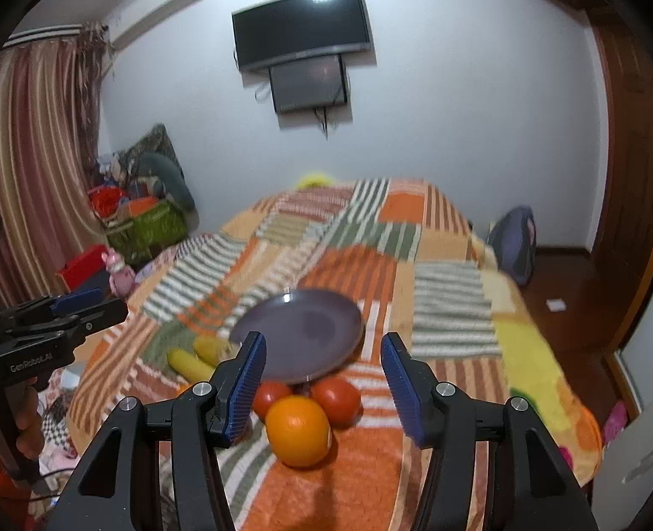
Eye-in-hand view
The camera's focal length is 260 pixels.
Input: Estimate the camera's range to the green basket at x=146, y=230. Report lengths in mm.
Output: about 1323 mm
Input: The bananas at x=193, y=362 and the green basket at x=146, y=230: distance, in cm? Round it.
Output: about 143 cm
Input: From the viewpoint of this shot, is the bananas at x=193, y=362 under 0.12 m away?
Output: nope
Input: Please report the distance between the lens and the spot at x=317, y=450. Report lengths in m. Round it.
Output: about 0.18 m
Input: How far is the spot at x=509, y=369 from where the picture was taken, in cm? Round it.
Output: about 26 cm
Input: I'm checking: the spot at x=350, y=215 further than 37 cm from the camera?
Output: yep
